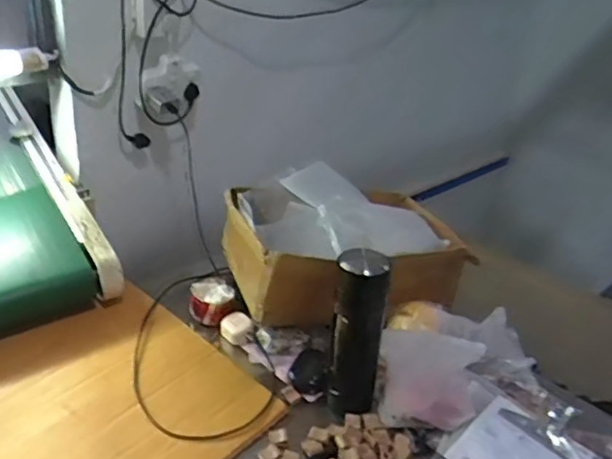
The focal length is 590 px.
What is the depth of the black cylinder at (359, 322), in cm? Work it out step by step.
Opposite edges: (365, 248), (351, 413)
True size: about 23.2 cm
Apparent size = sqrt((365 - 351)^2 + (413 - 248)^2) = 166 px
Distance from the camera = focal length * true size / apparent size = 590 * 23.2 / 166 = 82.5 cm
